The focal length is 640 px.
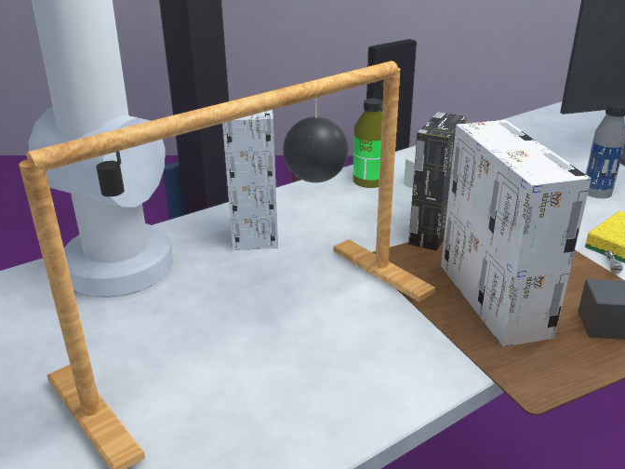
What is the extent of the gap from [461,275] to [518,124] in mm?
664

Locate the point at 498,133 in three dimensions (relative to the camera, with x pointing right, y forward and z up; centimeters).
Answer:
(21.6, 74.0, 11.7)

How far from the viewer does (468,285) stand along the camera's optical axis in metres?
0.790

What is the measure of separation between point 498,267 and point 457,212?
111mm

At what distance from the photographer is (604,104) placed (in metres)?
1.090

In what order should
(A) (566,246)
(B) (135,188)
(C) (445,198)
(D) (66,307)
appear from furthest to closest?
1. (C) (445,198)
2. (B) (135,188)
3. (A) (566,246)
4. (D) (66,307)

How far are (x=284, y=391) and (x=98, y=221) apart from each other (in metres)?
0.321

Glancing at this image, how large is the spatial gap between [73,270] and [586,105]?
85.4 cm

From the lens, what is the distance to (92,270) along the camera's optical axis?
80.7 centimetres

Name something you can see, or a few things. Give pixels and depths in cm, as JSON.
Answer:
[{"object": "bottle", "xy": [367, 144], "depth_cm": 105.0}, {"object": "bolt", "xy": [614, 264], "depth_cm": 84.3}, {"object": "cap", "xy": [110, 179], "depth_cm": 53.8}]

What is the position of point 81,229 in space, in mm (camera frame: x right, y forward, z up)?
(-293, 811, 6)

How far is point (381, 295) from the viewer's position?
815 mm

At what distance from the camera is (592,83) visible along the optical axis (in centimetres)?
106.3

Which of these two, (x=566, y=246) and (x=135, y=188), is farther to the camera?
(x=135, y=188)

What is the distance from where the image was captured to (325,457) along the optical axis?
59.2 centimetres

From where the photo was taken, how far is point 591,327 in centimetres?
72.6

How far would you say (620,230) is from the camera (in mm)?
903
